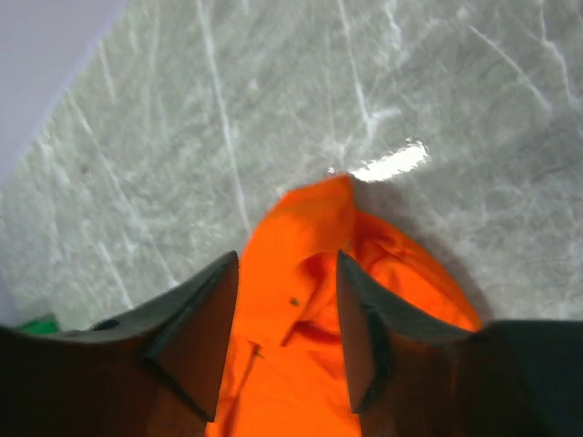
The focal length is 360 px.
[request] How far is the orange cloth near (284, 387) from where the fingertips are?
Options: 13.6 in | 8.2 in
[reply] 8.2 in
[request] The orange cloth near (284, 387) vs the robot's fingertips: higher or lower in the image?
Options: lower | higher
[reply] lower
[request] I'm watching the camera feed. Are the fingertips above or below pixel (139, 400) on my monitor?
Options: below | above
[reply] above
